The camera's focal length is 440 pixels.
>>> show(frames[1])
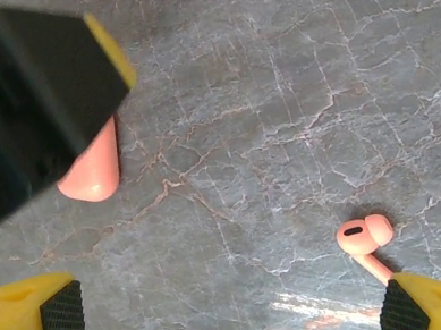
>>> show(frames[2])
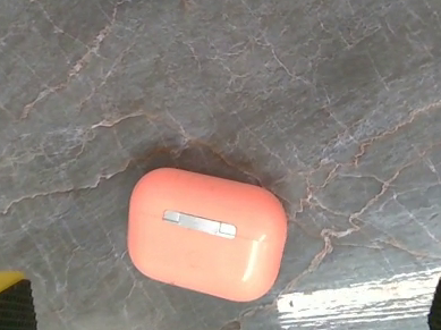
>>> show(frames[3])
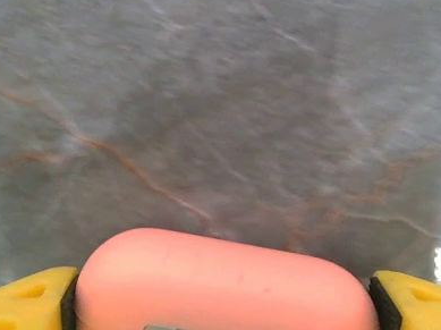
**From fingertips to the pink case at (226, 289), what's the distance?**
1.9cm.

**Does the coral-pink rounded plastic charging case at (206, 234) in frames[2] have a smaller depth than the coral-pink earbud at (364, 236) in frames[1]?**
Yes.

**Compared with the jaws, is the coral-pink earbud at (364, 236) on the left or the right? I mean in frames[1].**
Right.

